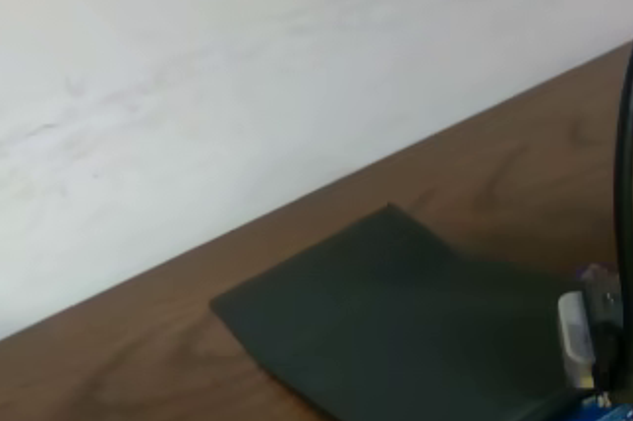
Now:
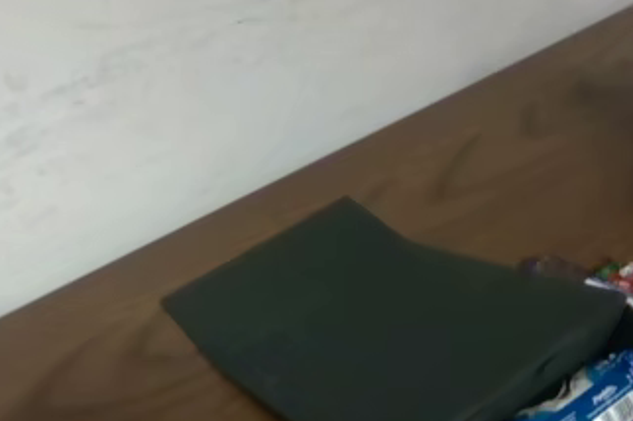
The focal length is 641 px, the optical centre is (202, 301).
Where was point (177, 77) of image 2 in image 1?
[229, 84]
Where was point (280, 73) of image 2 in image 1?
[328, 81]
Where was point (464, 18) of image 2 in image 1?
[511, 28]
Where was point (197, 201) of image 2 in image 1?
[243, 206]
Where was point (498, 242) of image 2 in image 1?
[544, 250]
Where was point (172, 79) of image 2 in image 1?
[223, 86]
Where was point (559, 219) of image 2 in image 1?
[607, 228]
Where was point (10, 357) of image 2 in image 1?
[61, 353]
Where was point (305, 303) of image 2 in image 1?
[351, 307]
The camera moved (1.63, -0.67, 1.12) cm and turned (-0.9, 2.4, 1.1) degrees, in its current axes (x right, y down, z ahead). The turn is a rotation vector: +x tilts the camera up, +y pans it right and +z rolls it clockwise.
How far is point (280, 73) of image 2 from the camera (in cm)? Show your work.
Same point in image 1: (328, 81)
Lens distortion: small
Without the rotation = (328, 81) rotated by (0.9, -2.4, -1.1) degrees = (297, 69)
Parallax in x = 297 − 280 = 17 px
Pixels from centre = 297 − 202 = 95 px
Depth = (focal length × move right − pixels from centre × move ahead) ÷ parallax = (641 × 1.63 − 95 × 1.12) ÷ 17 = (1044.83 − 106.4) ÷ 17 = 938.43 ÷ 17 = 55.2 cm
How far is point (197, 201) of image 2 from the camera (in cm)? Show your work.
Same point in image 1: (243, 206)
Lens distortion: small
Without the rotation = (243, 206) rotated by (0.9, -2.4, -1.1) degrees = (214, 195)
Parallax in x = 214 − 197 = 17 px
Pixels from centre = 214 − 202 = 12 px
Depth = (focal length × move right − pixels from centre × move ahead) ÷ parallax = (641 × 1.63 − 12 × 1.12) ÷ 17 = (1044.83 − 13.44) ÷ 17 = 1031.39 ÷ 17 = 60.7 cm
